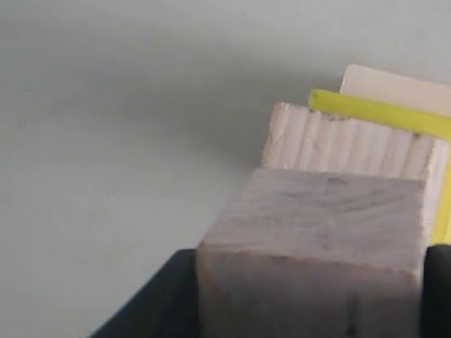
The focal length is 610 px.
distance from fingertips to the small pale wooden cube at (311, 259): 2.5 centimetres
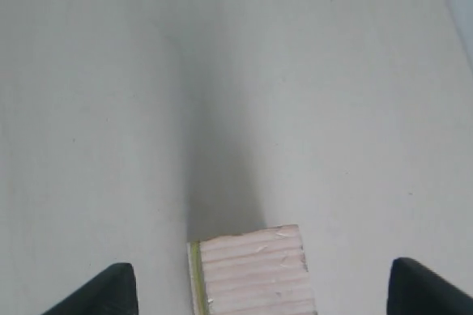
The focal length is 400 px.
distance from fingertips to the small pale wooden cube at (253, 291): 6.9 centimetres
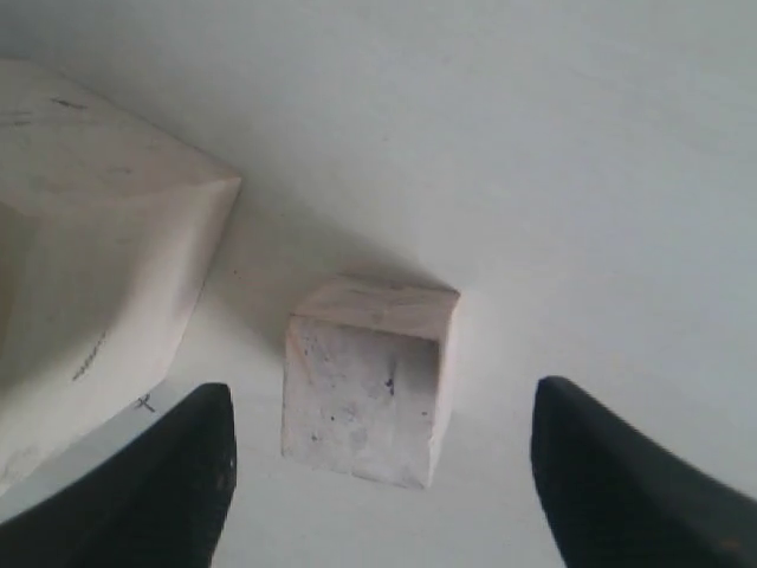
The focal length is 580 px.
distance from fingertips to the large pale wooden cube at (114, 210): 7.4 centimetres
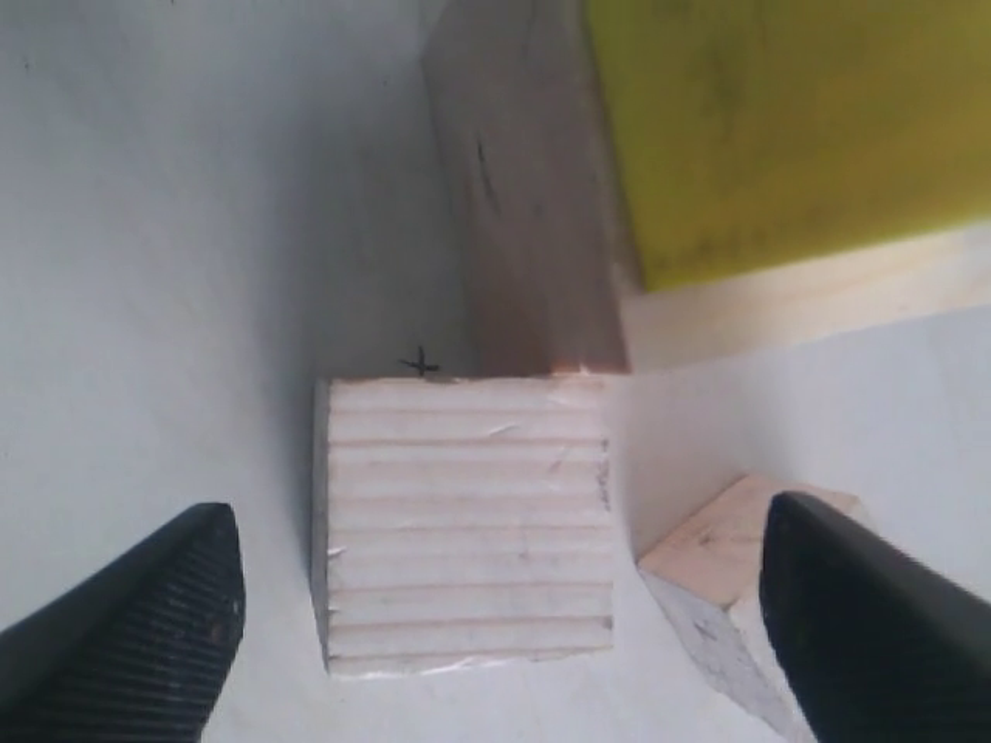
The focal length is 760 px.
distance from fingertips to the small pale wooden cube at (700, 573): 3.0 centimetres
